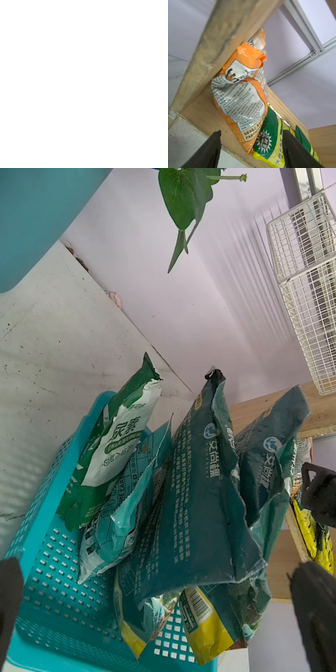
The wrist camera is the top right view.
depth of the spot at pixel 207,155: 69 mm
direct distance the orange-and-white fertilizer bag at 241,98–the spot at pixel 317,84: 441 mm
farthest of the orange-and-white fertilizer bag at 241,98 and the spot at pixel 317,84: the spot at pixel 317,84
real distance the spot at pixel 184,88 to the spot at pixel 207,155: 54 mm
